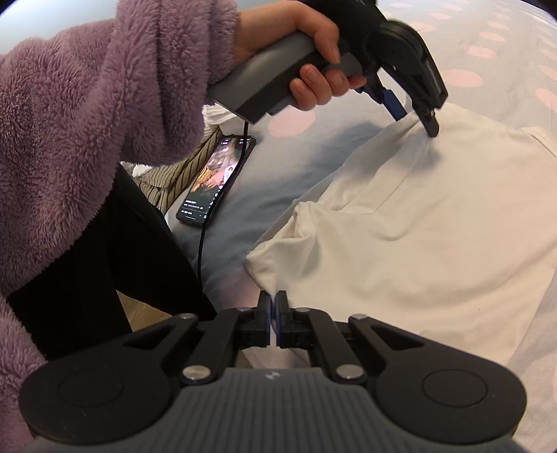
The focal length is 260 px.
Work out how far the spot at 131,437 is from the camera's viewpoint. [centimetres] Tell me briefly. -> From where the picture was taken, the spot at 131,437 is about 3.2 cm away.
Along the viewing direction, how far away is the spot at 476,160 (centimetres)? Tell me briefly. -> The spot at 476,160 appears at a camera distance of 20.4 cm.
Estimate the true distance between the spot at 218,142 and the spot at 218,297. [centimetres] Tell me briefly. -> Taking depth into account, the spot at 218,142 and the spot at 218,297 are 25.6 cm apart.
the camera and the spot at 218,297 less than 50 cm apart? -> yes
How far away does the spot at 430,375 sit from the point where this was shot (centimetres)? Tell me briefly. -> Seen from the camera, the spot at 430,375 lies at a depth of 5.0 cm.
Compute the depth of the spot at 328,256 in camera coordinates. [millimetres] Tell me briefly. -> The camera sees the spot at 328,256 at a depth of 225 mm.
